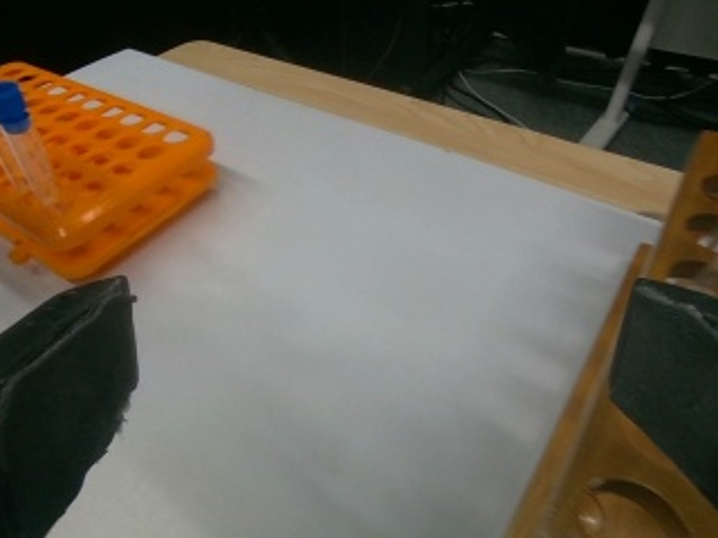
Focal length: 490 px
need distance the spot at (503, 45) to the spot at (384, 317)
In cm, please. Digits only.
202.8
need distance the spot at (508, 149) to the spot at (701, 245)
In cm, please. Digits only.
25.5
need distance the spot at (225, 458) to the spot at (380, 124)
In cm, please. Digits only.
32.8
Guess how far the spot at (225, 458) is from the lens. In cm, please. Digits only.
20.9
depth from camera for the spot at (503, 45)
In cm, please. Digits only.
198.5
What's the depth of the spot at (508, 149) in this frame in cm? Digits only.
41.6
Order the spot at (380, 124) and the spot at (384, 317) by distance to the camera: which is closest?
spot at (384, 317)
